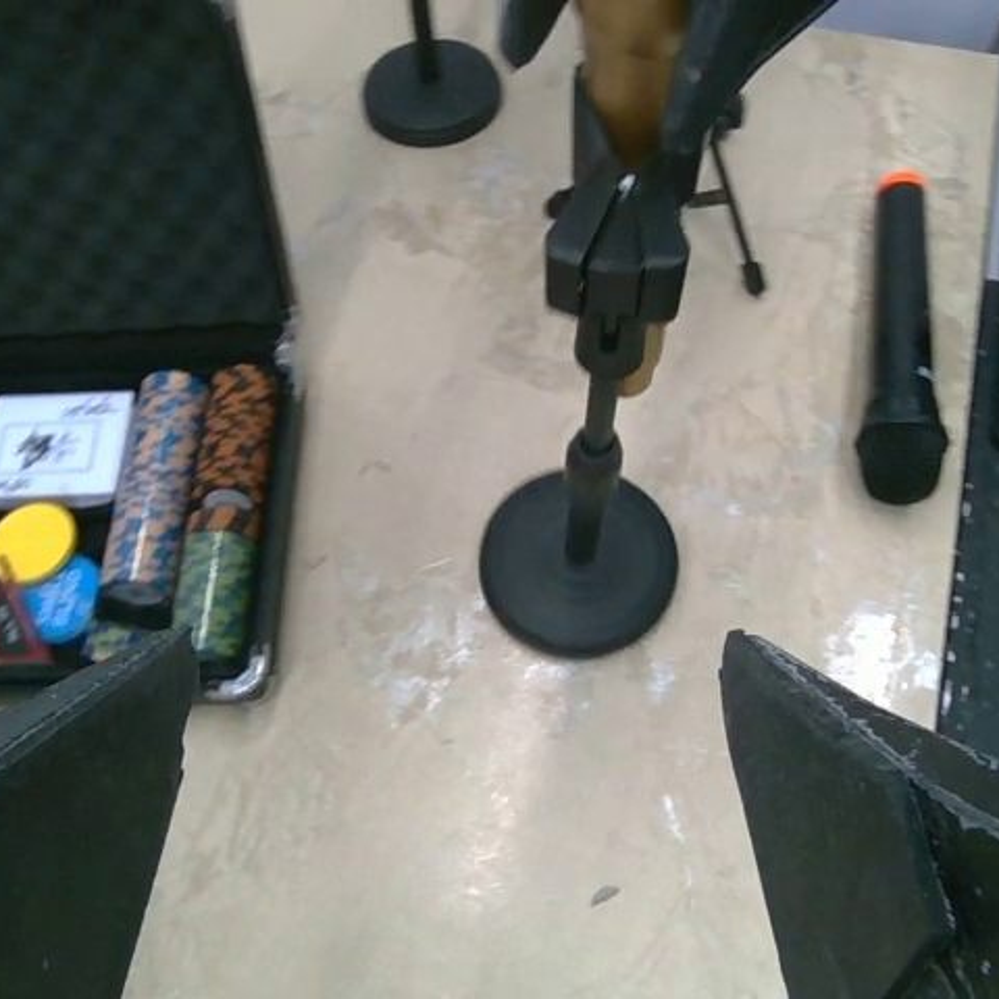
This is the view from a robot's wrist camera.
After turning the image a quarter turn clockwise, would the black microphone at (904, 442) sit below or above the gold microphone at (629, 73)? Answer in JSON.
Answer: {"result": "below"}
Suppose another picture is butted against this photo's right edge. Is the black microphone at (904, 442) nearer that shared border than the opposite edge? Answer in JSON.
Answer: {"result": "yes"}
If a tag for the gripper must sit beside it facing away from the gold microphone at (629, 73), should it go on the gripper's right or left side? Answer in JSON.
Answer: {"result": "left"}
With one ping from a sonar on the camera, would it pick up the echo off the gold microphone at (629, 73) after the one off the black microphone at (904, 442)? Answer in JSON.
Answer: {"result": "no"}
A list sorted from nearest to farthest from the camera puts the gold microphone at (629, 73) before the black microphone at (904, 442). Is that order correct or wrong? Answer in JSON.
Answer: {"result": "correct"}
